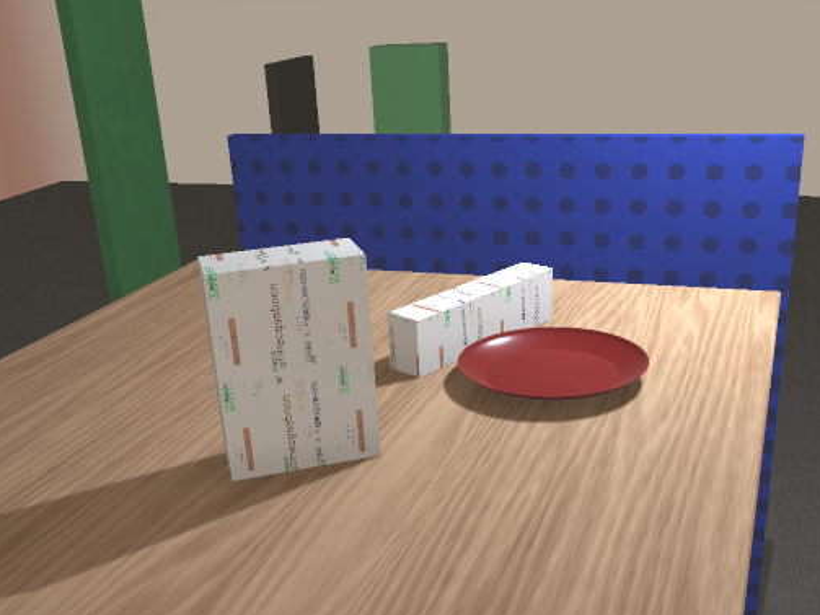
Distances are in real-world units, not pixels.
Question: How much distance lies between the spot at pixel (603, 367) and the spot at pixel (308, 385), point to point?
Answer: 36.0 cm.

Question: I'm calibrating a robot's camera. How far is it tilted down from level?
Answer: 18°.

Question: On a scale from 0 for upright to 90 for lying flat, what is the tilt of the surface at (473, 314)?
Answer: 0°.

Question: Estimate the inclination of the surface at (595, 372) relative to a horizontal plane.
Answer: 0°.

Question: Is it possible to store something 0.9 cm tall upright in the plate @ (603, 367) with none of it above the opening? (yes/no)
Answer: Yes.

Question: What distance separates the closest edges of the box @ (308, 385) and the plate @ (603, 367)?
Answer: 12.3 cm.

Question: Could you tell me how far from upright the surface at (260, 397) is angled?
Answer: 0°.

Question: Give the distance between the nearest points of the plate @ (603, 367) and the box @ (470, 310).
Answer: 1.2 cm.

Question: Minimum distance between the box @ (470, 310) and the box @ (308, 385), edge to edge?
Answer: 13.4 cm.

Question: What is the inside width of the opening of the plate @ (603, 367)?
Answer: 19.8 cm.

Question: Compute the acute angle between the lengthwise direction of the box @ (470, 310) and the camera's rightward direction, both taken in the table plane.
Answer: 45°.

